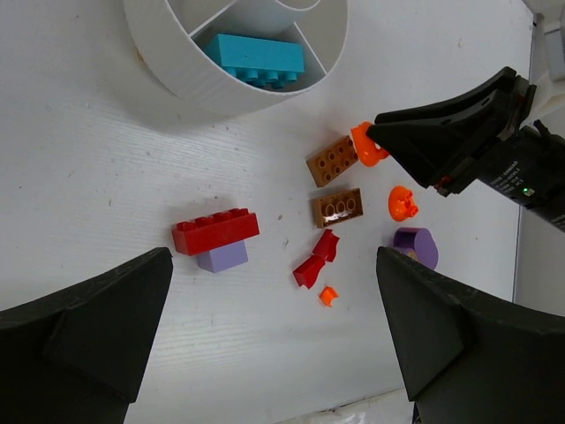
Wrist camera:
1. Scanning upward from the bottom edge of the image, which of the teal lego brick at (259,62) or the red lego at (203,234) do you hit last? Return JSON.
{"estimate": "the teal lego brick"}
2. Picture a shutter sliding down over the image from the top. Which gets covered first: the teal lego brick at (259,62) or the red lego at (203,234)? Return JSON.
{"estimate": "the teal lego brick"}
